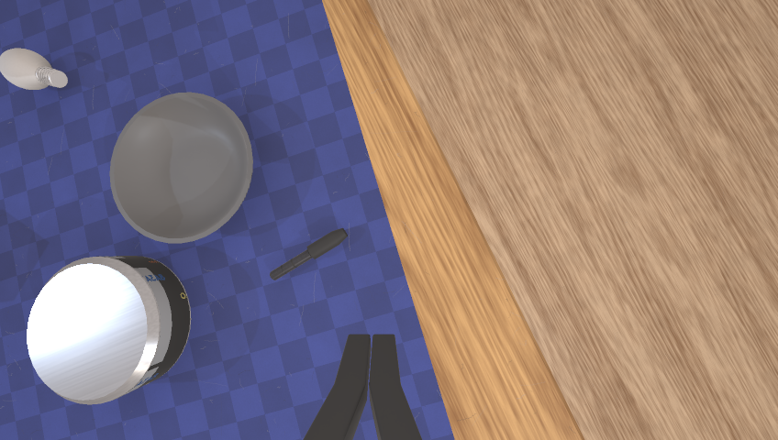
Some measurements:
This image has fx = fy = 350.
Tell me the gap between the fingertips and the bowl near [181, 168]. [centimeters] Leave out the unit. 18.6
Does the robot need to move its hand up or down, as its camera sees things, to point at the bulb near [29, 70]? up
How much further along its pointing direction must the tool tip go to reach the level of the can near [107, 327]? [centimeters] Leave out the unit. 4.6
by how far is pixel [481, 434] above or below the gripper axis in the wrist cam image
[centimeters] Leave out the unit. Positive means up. -9.6
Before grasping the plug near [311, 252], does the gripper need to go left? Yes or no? yes
